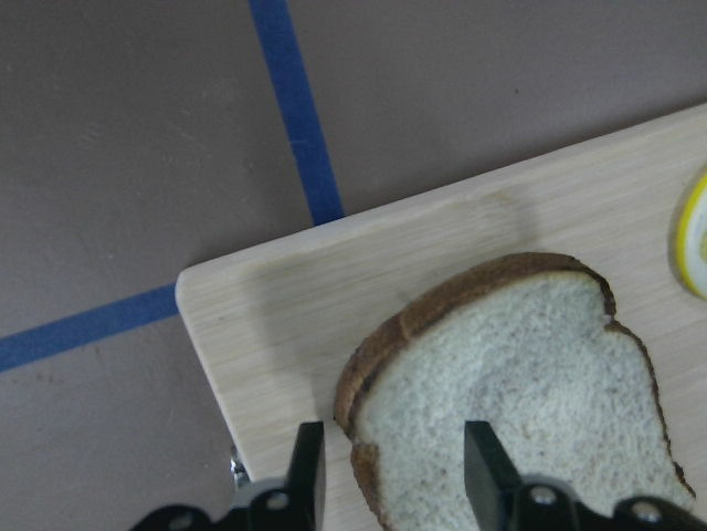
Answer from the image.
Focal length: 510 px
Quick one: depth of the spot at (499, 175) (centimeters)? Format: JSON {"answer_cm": 15.8}
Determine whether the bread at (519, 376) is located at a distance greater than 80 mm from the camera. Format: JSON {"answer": true}
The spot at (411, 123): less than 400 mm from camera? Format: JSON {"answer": true}
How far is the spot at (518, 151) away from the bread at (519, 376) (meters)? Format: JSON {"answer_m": 0.072}
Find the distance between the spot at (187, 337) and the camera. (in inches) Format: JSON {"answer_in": 6.3}
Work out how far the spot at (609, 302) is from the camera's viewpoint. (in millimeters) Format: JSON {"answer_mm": 154}
